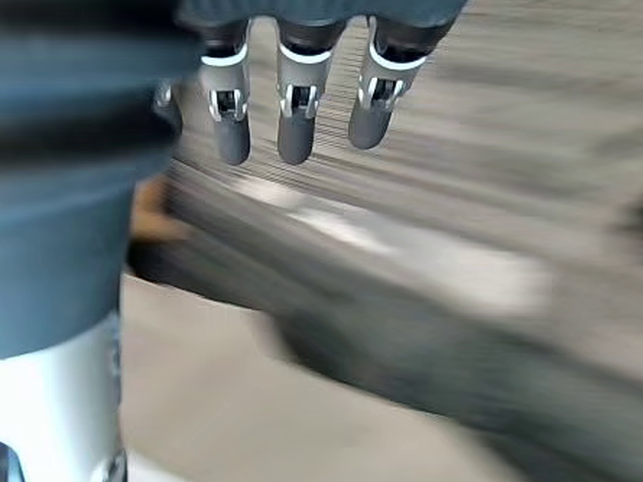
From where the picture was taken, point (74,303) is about 3in away.
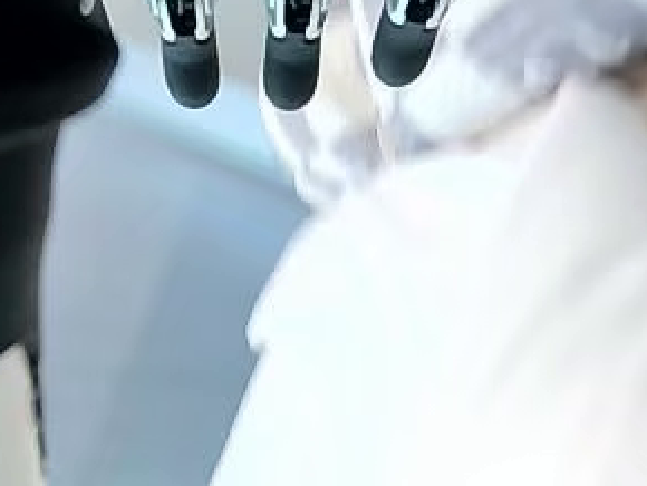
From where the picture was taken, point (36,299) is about 3in away.
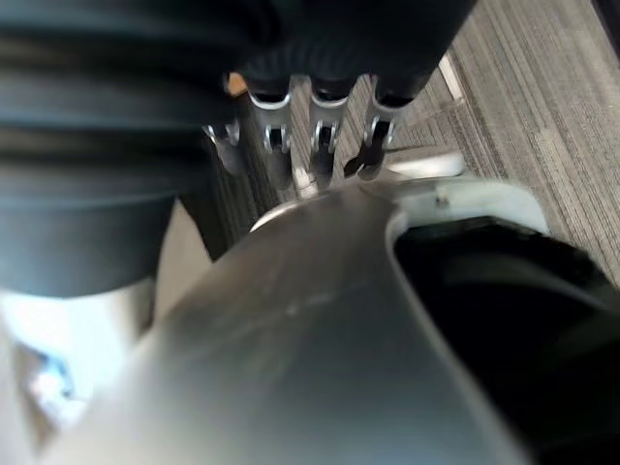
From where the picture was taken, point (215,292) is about 3in away.
